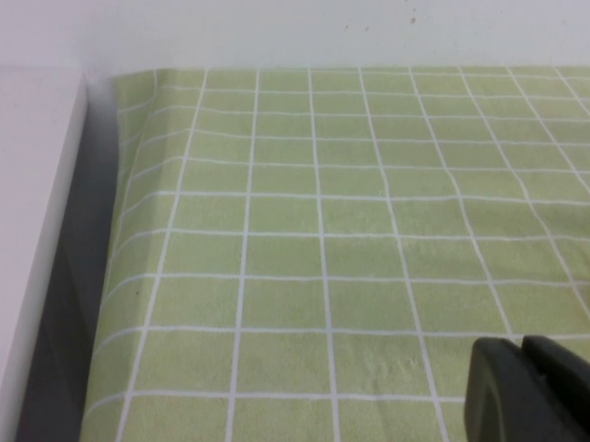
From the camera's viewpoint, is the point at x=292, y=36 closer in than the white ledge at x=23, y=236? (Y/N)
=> N
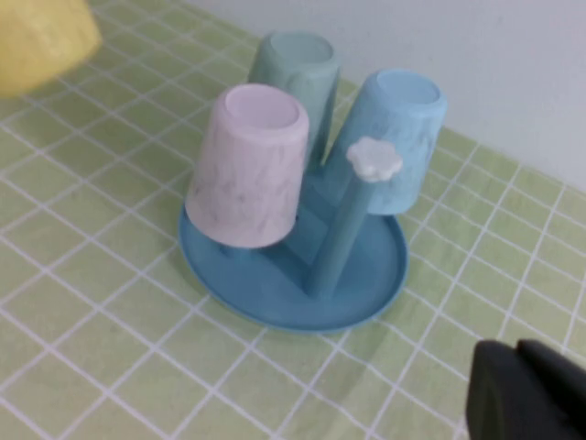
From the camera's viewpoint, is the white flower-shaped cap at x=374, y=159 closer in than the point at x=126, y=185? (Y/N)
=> Y
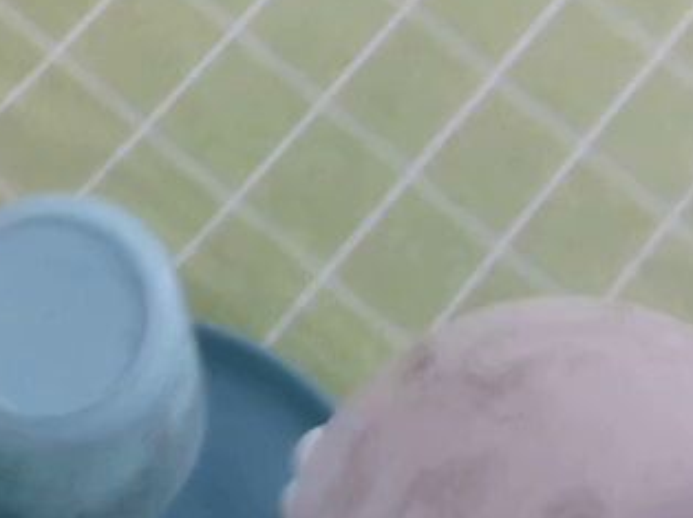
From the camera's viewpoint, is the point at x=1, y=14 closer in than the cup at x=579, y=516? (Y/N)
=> N
